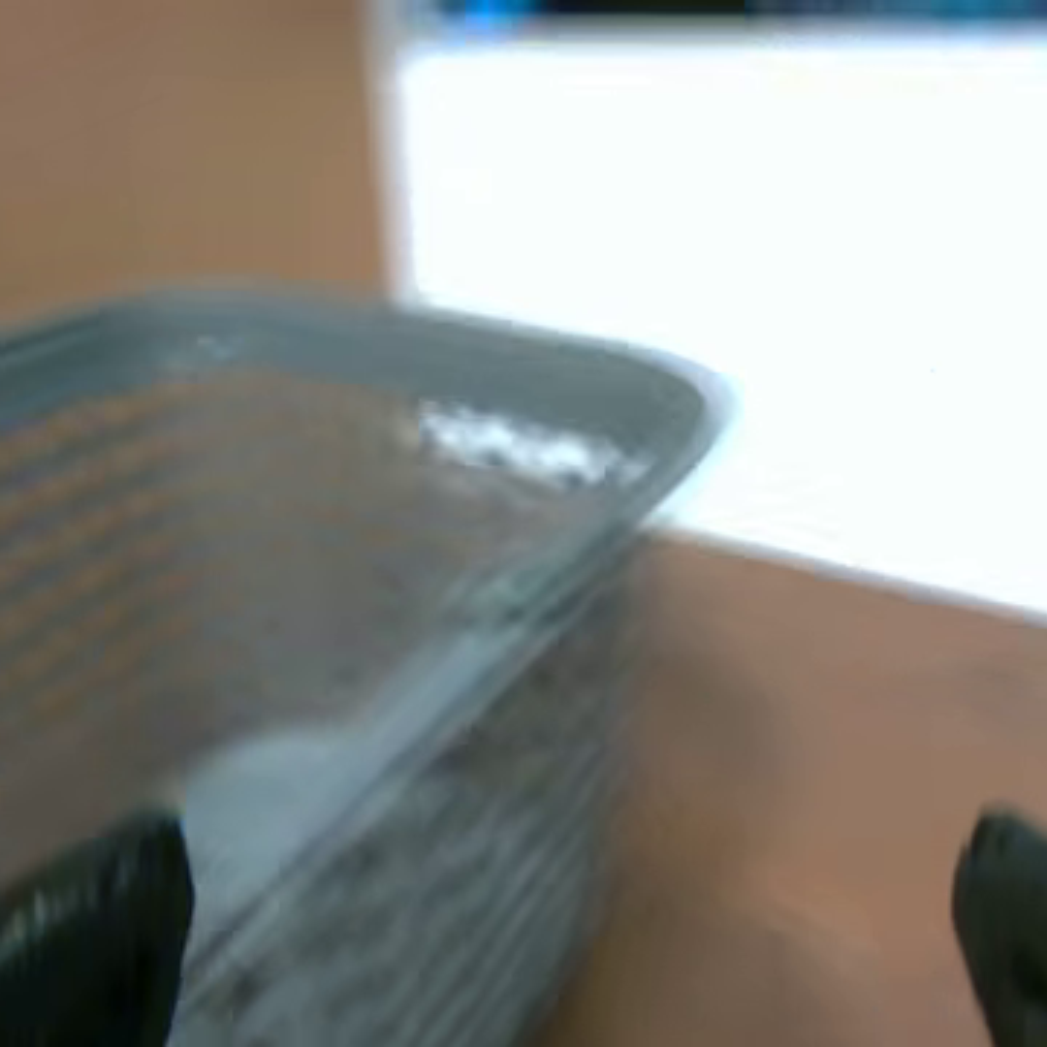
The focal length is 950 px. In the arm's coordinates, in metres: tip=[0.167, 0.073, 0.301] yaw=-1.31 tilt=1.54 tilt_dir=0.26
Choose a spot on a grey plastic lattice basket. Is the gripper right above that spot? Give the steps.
Grey plastic lattice basket: at (187, 551)
Going straight down, the gripper lands: below the image
Offset right in the image ≈ -0.180 m
Offset up in the image ≈ 0.333 m
Image right, in the arm's axes = (cos(yaw), sin(yaw)) = (cos(-1.31), sin(-1.31)) = (0.258, -0.966)
Image up, in the arm's axes = (-sin(yaw), cos(yaw)) = (0.966, 0.258)
Move = offset right × image right + offset up × image up = -0.180 × (0.258, -0.966) + 0.333 × (0.966, 0.258) = (0.275, 0.260) m
Goal = tip + move = (0.167, 0.073) + (0.275, 0.260) = (0.442, 0.333) m
Distance to move = √(0.275² + 0.260²) = 0.378 m
Lined up (within 0.02 m)? 0.378 ≥ 0.02, so no
